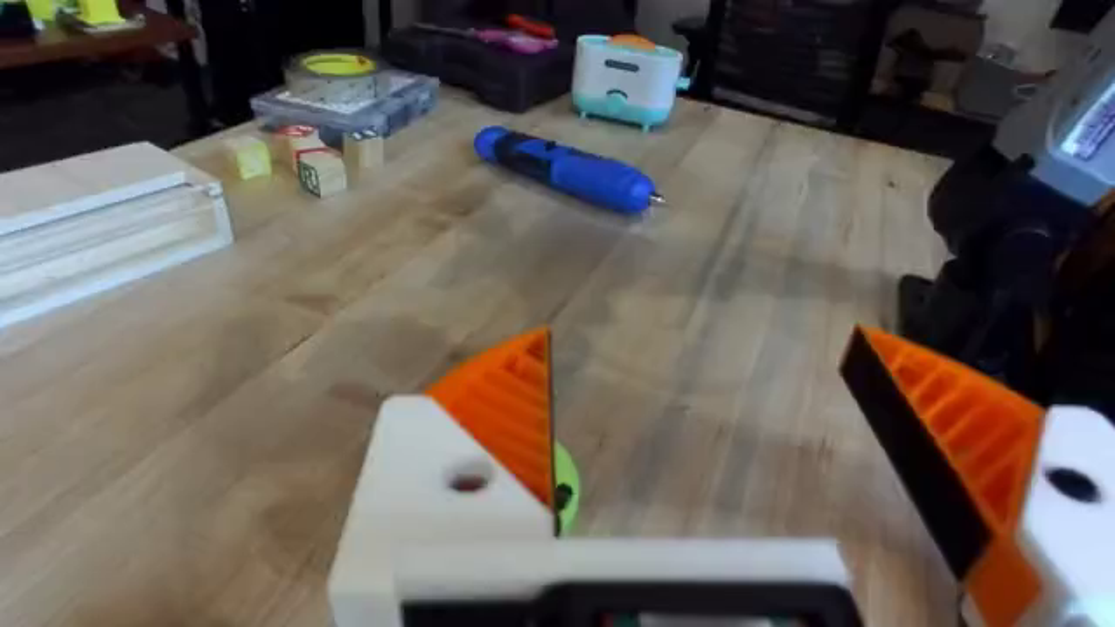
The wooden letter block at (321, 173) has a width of 42 mm.
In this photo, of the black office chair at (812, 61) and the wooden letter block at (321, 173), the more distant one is the black office chair.
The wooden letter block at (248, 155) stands 30 mm high.
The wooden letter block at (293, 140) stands 32 mm high.
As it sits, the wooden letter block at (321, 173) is 31 mm tall.
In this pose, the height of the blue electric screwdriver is 40 mm.
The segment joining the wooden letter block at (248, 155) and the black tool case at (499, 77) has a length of 337 mm.
